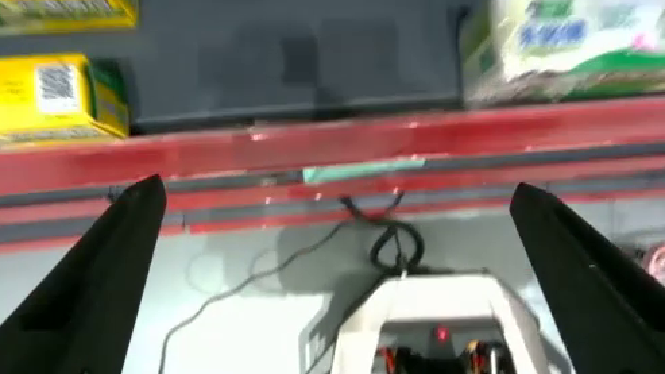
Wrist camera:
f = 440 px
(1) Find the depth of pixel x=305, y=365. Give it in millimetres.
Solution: 1163 mm
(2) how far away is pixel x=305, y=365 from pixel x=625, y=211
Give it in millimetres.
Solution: 911 mm
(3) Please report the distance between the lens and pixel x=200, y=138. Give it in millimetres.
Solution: 241 mm
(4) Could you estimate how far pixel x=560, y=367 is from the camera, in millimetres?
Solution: 931 mm
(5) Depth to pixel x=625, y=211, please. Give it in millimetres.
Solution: 1157 mm
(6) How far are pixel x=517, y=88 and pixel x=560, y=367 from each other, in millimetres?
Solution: 906 mm
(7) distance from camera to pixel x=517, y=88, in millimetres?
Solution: 232 mm
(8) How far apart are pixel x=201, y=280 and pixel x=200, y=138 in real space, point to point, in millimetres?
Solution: 958 mm
